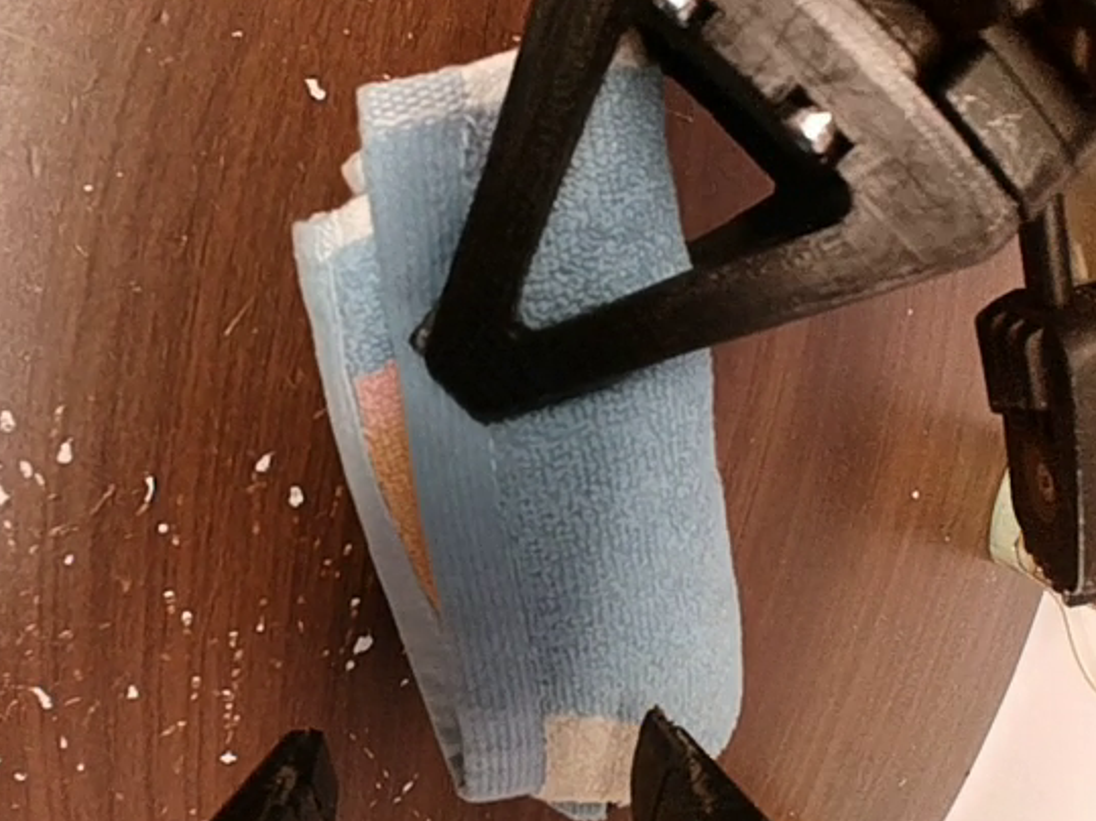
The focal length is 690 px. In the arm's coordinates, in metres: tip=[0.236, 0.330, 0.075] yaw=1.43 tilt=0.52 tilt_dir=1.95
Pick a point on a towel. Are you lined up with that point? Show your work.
Towel: at (554, 553)
Spot straight below the gripper: (427, 691)
Offset right in the picture: about 0.017 m
Offset up in the picture: about 0.028 m
Picture right, in the arm's axes = (cos(yaw), sin(yaw)) = (cos(1.43), sin(1.43)) = (0.140, 0.990)
Picture up, in the arm's axes = (-sin(yaw), cos(yaw)) = (-0.990, 0.140)
Move = offset right * picture right + offset up * picture up = 0.017 * (0.140, 0.990) + 0.028 * (-0.990, 0.140) = (-0.025, 0.021) m
New position = tip + move = (0.236, 0.330) + (-0.025, 0.021) = (0.211, 0.351) m
Distance to move = sqrt((-0.025)^2 + 0.021^2) = 0.033 m
Lined up (within 0.02 m)? 0.033 >= 0.02, so no
